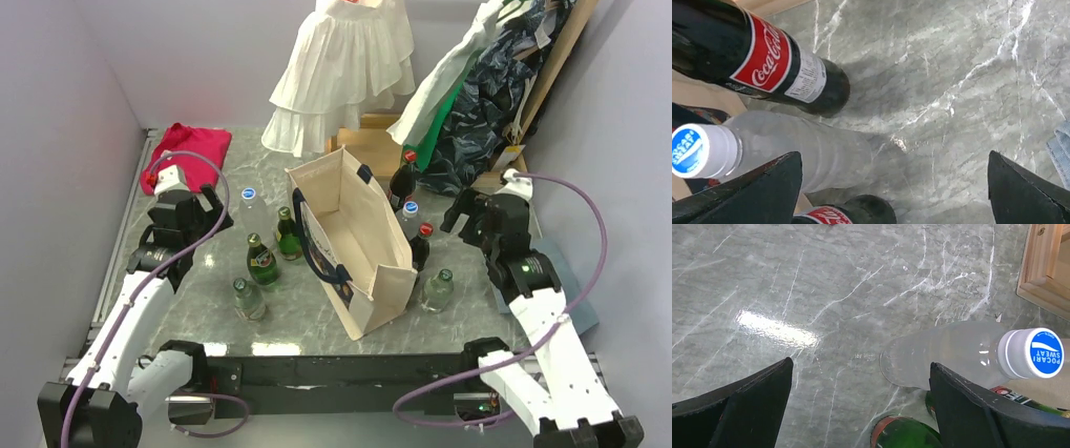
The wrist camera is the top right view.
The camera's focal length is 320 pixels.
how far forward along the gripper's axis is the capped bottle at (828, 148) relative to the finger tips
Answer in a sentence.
Counting only the direction the gripper points, the capped bottle at (828, 148) is ahead of the jaw tips by 7.1 cm.
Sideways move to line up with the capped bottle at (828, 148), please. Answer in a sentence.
The lateral shift required before the jaws line up with the capped bottle at (828, 148) is 5.8 cm to the left.
